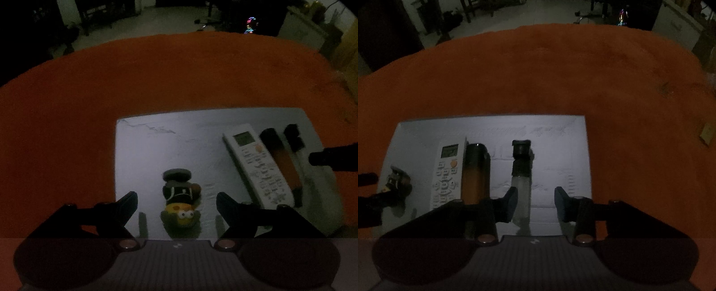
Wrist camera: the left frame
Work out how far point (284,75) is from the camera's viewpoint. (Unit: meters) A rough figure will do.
0.36 meters.
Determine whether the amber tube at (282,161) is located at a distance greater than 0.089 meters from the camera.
Yes.
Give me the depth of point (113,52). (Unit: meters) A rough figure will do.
0.38 meters.
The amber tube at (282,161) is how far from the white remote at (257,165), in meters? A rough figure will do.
0.04 meters.
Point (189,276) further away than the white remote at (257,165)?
No.
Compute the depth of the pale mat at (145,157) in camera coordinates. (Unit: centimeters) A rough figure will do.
21 centimeters.
